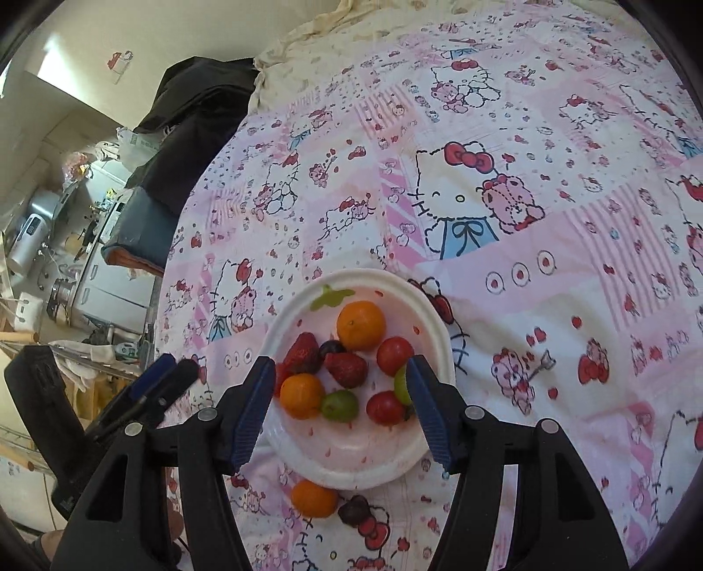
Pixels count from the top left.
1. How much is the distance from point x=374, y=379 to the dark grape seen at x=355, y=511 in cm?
12.3 cm.
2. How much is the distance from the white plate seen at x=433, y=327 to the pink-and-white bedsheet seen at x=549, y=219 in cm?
12.9 cm.
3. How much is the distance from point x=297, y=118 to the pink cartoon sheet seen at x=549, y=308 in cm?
57.8 cm.
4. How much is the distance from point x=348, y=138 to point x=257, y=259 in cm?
21.9 cm.
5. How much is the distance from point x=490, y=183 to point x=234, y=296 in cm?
33.7 cm.
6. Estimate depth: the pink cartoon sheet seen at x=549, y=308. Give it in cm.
14.6 cm.
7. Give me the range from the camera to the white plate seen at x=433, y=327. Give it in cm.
19.6 cm.
